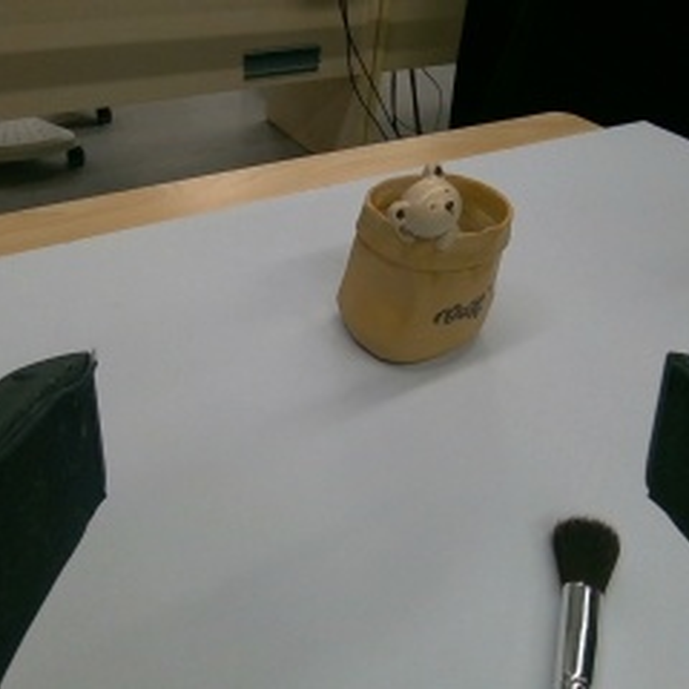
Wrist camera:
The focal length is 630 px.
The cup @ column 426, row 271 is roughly 7.7cm across.
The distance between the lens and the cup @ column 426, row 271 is 29.7cm.
